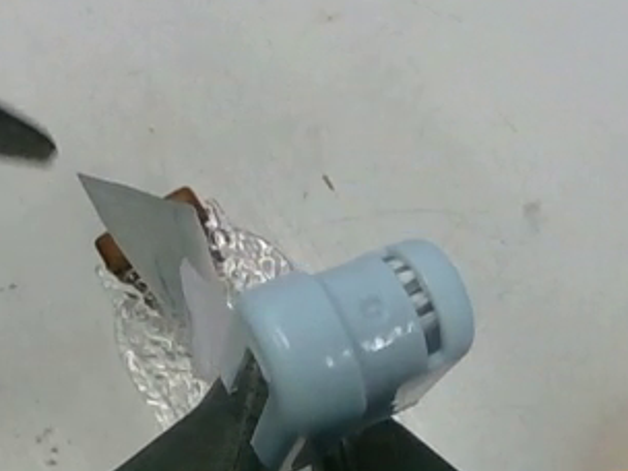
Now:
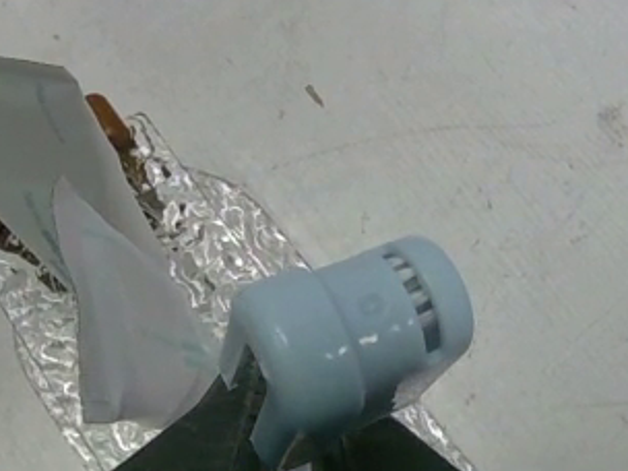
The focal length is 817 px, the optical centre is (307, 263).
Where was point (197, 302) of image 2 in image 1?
hidden
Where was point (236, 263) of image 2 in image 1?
hidden
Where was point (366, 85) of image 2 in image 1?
[365, 177]
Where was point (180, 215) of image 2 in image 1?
[235, 267]
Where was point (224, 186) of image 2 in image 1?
[262, 243]
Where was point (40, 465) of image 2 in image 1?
[130, 424]
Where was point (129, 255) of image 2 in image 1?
[212, 297]
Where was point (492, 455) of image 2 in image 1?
[431, 435]
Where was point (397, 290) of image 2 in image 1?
moved
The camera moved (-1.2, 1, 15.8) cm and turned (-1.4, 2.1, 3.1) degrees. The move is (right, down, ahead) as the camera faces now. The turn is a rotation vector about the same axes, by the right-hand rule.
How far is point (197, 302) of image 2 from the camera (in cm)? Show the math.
Same point in image 1: hidden, so can't triangulate
Depth ≈ 32.6 cm
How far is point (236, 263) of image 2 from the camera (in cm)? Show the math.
Same point in image 1: hidden, so can't triangulate
Depth ≈ 33.6 cm
